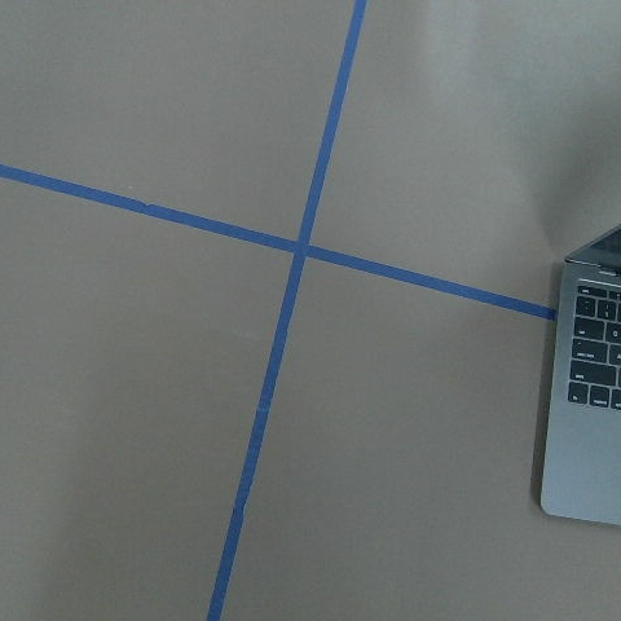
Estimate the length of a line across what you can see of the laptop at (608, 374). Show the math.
True size ~ 23.9 cm
Edges: (608, 233), (608, 523)
Size in pixels = 523 - 233 = 290 px
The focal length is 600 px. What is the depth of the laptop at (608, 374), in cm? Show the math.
Depth = focal length * true size / size in pixels = 600 * 23.9 / 290 = 49.4 cm
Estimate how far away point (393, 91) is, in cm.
52.6
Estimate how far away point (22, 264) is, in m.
0.480
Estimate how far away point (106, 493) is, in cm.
46.6
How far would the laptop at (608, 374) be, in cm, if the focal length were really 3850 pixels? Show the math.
Depth = focal length * true size / size in pixels = 3850 * 23.9 / 290 = 317.3 cm
